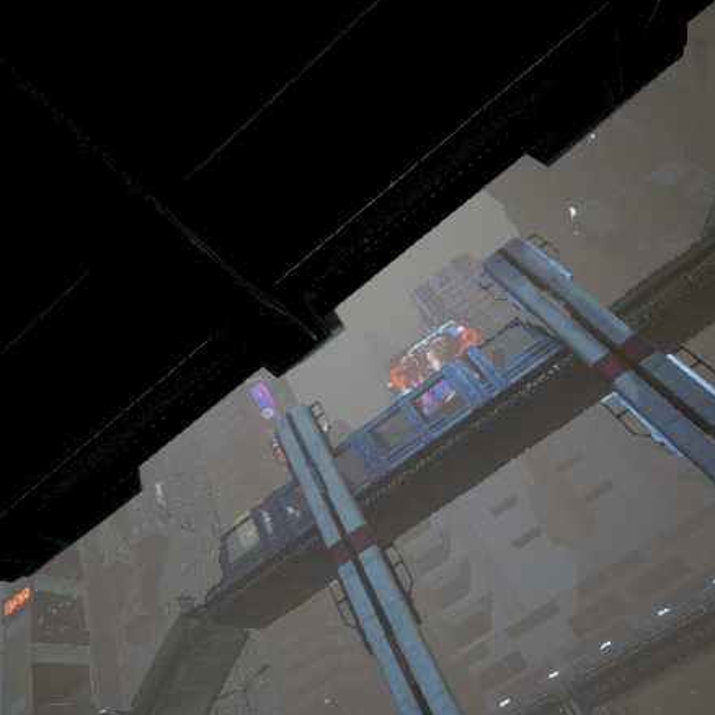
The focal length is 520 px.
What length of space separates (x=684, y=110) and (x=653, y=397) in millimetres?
52632

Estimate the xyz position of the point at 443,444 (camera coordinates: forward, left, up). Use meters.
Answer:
(25.35, -3.96, -4.29)

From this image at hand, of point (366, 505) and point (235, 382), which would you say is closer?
point (235, 382)

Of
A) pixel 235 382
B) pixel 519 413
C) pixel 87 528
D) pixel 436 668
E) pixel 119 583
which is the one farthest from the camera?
pixel 119 583

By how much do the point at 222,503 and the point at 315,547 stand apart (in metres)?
52.4

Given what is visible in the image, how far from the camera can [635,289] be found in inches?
972

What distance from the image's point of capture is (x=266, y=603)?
27604 millimetres

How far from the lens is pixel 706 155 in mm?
57429

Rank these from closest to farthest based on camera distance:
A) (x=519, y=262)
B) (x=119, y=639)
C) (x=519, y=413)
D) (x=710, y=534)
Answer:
(x=519, y=413) → (x=519, y=262) → (x=119, y=639) → (x=710, y=534)

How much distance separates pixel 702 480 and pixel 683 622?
4672cm

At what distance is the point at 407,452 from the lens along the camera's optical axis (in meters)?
25.9

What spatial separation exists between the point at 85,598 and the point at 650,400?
47.3 m

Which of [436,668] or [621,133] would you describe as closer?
[436,668]

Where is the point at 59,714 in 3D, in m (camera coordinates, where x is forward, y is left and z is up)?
(35.63, 22.17, -26.53)

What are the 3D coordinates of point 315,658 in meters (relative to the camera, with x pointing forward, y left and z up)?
(71.67, 6.19, -42.81)

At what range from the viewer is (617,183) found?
248 feet

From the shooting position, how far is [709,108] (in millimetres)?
59184

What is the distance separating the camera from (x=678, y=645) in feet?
125

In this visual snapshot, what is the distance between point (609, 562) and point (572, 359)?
6565 cm

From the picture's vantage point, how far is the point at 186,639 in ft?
85.0

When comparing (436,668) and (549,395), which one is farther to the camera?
(549,395)

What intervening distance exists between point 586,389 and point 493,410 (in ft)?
16.1

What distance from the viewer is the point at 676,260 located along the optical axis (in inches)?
966
